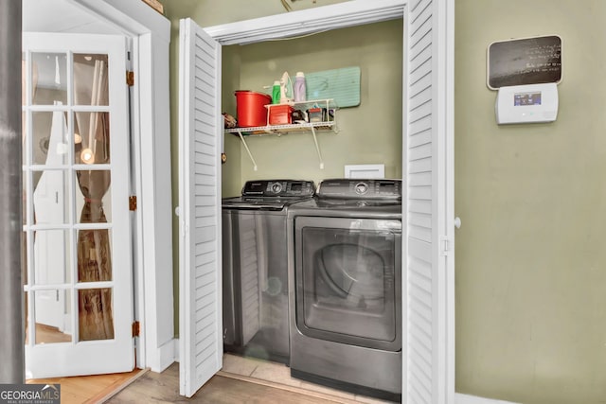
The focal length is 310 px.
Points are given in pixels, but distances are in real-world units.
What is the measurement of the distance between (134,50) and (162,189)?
88cm

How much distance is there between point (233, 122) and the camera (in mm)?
2330

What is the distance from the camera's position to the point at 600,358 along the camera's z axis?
1423 mm

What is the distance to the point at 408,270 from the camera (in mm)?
1567

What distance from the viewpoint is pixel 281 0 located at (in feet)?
6.02

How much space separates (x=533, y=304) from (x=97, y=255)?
246 cm

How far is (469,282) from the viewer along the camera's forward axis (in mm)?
1575

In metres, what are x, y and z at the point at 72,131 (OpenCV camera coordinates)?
(-1.41, -0.43, 1.88)

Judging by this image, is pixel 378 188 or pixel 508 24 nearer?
pixel 508 24

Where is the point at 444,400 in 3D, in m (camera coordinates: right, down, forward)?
(0.61, 0.85, 1.32)

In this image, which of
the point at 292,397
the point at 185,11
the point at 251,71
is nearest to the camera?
the point at 292,397

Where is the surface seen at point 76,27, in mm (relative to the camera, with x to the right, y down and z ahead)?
(-1495, -1149, 2027)

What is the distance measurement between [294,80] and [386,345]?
1.94 meters

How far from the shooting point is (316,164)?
95.0 inches

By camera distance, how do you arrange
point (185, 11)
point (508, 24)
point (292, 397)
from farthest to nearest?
point (185, 11), point (292, 397), point (508, 24)

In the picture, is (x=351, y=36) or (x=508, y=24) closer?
(x=508, y=24)

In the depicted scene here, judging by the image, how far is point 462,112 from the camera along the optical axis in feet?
5.14

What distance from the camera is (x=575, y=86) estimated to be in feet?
4.65

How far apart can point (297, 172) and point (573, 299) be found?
1.80 metres

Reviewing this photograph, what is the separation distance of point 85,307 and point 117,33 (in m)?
1.77

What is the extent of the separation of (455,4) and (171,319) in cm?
252

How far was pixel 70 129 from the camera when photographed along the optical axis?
1.87 metres
